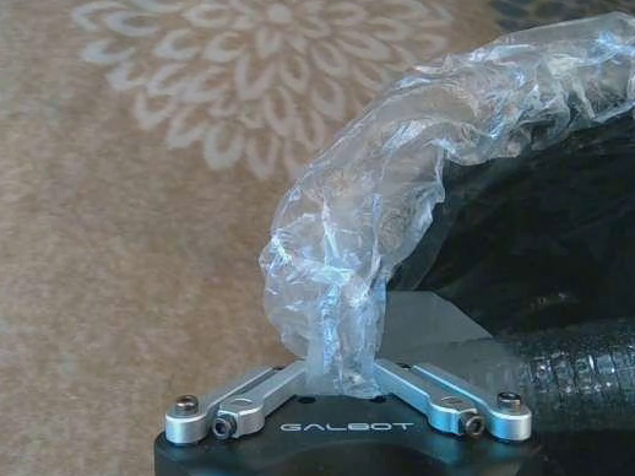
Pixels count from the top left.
**Estimate depth: pixel (x=275, y=356).
[A] 28.3 cm
[B] 45.7 cm
[C] 10.9 cm
[D] 17.6 cm**
B

**How big is the depth gap between pixel (x=251, y=86) and pixel (x=270, y=347)?
[A] 4.9 cm
[B] 2.7 cm
[C] 8.9 cm**
C

**I need to know: is pixel (x=39, y=391) over 100 cm from the camera?
[A] No
[B] Yes**
A

